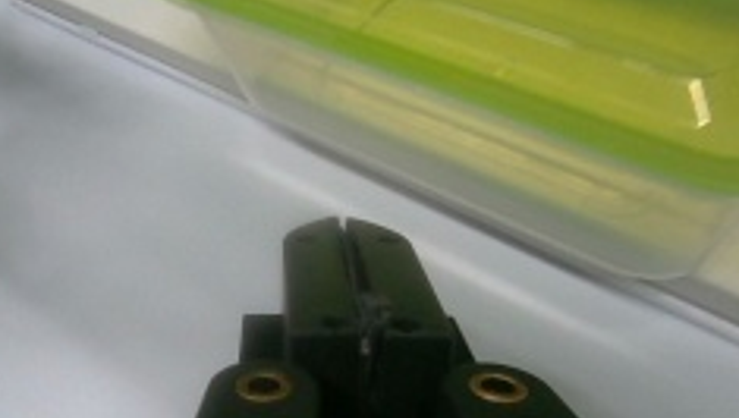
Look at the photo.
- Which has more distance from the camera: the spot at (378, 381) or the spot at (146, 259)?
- the spot at (146, 259)
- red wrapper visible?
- no
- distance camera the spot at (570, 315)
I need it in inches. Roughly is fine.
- 7 inches
